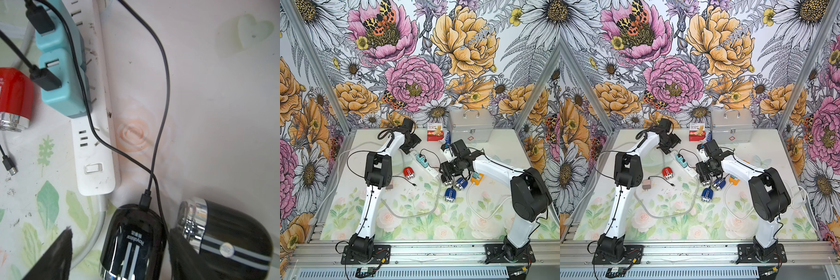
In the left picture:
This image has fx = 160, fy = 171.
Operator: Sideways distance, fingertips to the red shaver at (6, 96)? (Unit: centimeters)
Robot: 13.2 to the left
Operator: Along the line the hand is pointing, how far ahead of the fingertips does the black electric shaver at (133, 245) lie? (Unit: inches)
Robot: 1.0
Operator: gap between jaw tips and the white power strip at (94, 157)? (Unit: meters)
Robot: 0.080
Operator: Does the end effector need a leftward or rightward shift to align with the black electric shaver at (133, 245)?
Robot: right
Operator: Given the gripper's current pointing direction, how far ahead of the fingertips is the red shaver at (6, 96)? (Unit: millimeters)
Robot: 122
